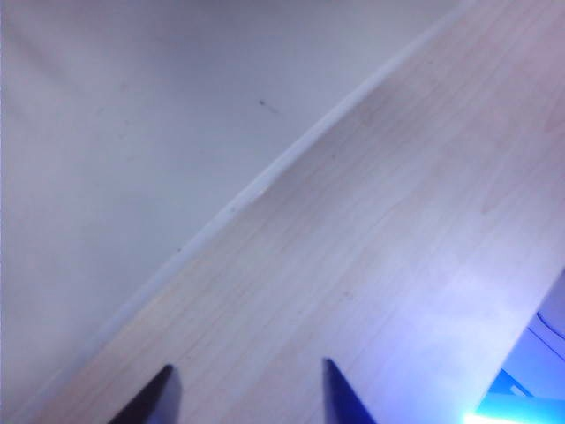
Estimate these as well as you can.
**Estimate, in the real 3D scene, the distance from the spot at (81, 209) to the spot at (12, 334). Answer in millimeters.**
47

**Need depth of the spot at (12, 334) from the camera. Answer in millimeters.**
135

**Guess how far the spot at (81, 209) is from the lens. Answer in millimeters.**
148

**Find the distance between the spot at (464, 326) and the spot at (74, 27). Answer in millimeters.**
235

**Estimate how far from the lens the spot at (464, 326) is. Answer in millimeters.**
219

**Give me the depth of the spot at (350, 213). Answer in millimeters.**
225

